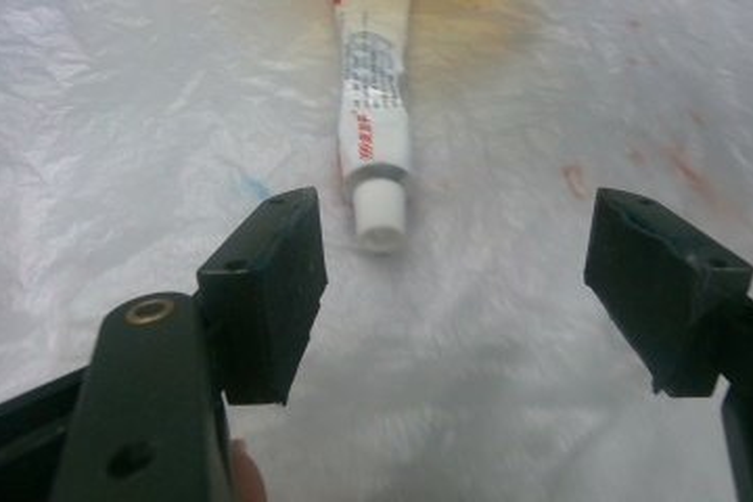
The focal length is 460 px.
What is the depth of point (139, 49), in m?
0.163
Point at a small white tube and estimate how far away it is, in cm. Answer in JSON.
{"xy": [379, 51], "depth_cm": 16.0}
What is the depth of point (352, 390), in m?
0.115
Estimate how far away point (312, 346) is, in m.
0.119
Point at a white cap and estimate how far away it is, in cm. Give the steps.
Position in the image: (379, 193)
Edge pixels: (379, 178), (379, 252)
Size in pixels = 252 - 178 = 74 px
Actual size: about 2.1 cm
Distance = focal length * actual size / size in pixels = 460 * 2.1 / 74 = 13.1 cm
